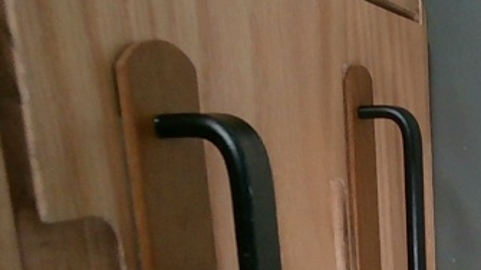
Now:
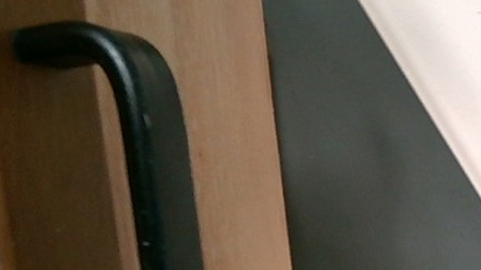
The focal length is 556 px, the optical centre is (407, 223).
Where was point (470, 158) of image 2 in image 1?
out of view
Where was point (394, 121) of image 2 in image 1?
out of view
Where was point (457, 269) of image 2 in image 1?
out of view
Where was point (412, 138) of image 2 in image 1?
out of view
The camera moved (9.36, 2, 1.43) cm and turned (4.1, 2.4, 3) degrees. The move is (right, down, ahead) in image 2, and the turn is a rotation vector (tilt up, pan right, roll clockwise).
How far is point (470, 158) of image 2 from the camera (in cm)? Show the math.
Match in image 1: out of view, so can't triangulate
Depth by eye ~ 37.0 cm
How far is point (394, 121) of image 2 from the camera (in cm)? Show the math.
Match in image 1: out of view, so can't triangulate
Depth by eye ~ 38.3 cm
